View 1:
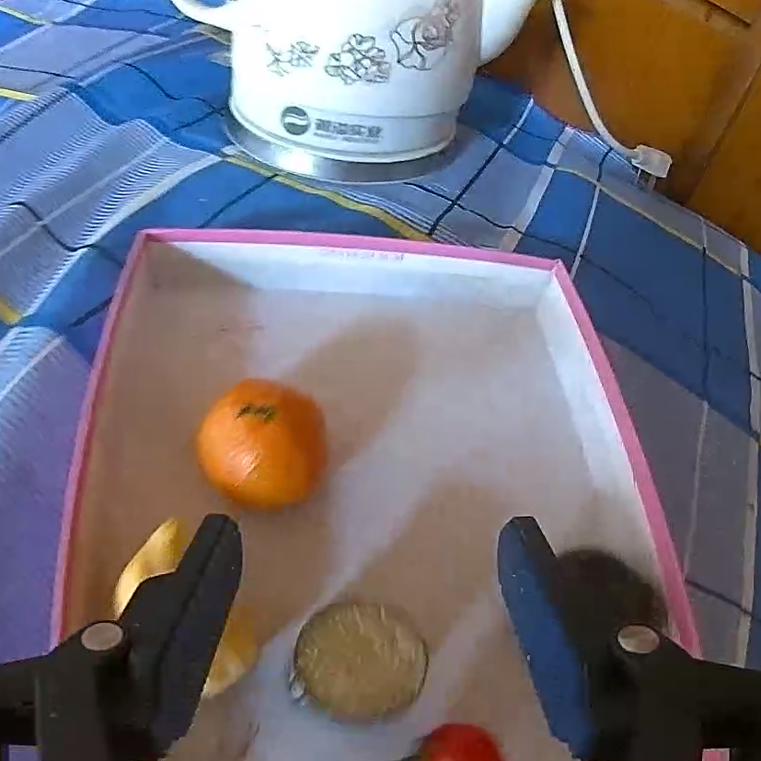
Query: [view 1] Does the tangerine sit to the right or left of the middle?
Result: Left.
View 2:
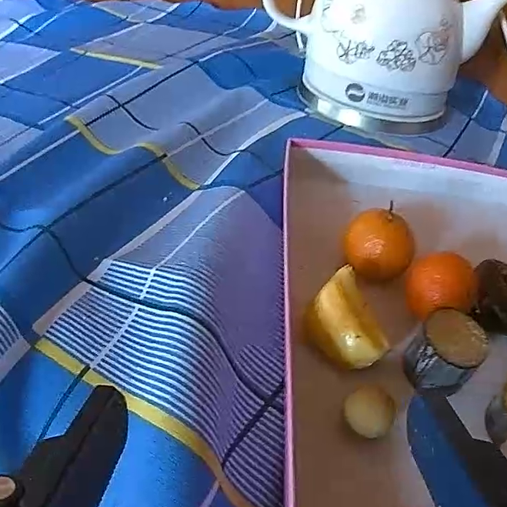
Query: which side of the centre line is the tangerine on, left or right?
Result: Right.
